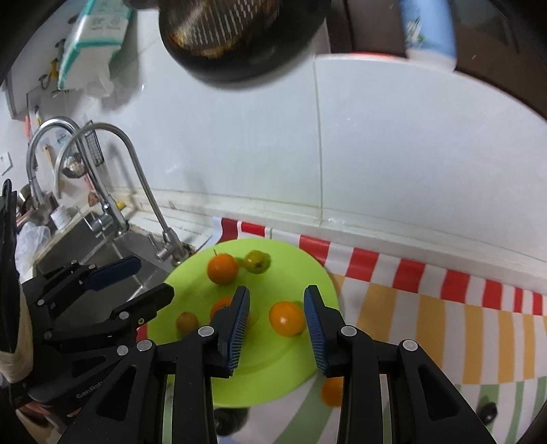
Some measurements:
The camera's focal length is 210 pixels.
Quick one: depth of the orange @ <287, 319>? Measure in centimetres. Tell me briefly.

From the lens, the orange @ <287, 319> is about 18 cm away.

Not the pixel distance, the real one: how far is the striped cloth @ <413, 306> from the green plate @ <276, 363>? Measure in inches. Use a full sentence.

Measured in 3D, the distance from the striped cloth @ <413, 306> to the green plate @ <276, 363> is 6 in.

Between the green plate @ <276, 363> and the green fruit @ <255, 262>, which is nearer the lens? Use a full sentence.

Of the green plate @ <276, 363> and the green fruit @ <255, 262>, the one nearer the lens is the green plate.

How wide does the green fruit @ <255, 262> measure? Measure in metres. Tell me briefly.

The true width of the green fruit @ <255, 262> is 0.03 m.

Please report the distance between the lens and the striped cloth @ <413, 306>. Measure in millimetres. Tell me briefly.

The depth of the striped cloth @ <413, 306> is 197 mm.

